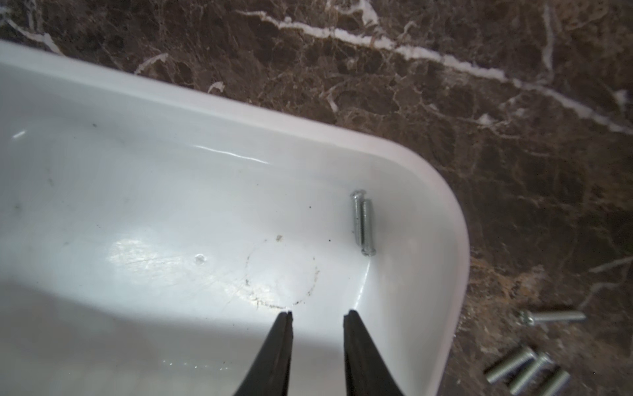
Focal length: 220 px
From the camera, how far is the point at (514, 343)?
145 mm
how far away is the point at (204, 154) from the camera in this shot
146 mm
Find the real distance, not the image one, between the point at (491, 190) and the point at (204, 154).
184 mm
